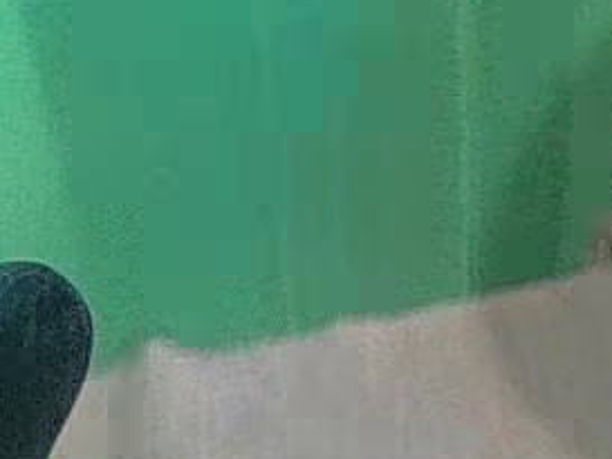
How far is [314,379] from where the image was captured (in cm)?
37.9

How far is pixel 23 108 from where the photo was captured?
0.357 meters

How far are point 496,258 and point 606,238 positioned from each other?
53mm

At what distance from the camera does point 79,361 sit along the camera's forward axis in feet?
0.335

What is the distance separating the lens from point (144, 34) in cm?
35.2

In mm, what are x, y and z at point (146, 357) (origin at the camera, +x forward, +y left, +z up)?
(398, 69, -56)

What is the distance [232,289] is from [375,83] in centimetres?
10.7

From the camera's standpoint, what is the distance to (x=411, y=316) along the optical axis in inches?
16.21

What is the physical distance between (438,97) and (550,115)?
0.050 m

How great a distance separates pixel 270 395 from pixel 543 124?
161 mm

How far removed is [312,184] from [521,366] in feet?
0.369

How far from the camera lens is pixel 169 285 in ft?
1.281

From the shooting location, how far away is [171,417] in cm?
36.4

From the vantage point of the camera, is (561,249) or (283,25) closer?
(283,25)

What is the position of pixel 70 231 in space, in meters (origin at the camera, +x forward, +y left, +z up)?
(0.377, 0.097, -0.001)

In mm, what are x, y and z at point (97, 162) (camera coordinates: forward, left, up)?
(368, 84, 27)

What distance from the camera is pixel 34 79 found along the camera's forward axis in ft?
1.160

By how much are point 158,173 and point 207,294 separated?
5.8 centimetres

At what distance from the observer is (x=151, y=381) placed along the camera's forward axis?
1.267ft
